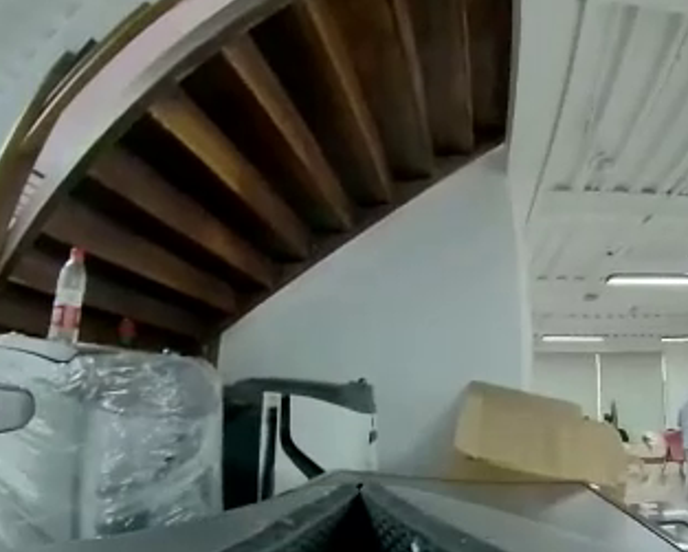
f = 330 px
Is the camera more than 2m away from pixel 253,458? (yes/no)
No.
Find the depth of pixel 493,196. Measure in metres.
1.72m.
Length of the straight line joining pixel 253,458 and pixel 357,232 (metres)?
1.24m.
